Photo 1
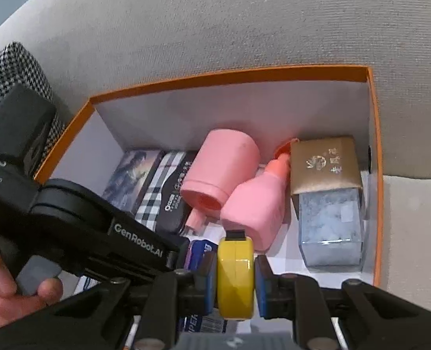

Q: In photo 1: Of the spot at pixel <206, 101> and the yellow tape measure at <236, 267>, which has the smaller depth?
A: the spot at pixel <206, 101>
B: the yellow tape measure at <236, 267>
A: B
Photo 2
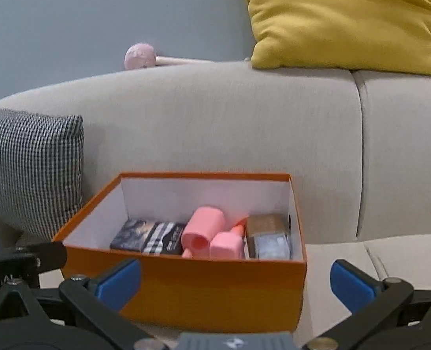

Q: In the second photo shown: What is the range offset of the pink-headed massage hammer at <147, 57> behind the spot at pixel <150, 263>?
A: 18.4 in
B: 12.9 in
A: B
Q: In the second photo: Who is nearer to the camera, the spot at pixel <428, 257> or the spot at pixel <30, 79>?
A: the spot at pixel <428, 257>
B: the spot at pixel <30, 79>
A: A
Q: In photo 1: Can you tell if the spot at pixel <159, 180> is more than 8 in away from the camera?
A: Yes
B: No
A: A
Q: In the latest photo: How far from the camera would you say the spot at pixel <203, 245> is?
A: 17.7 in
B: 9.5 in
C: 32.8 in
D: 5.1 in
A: A
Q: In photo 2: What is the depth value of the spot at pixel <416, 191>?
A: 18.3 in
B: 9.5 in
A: A
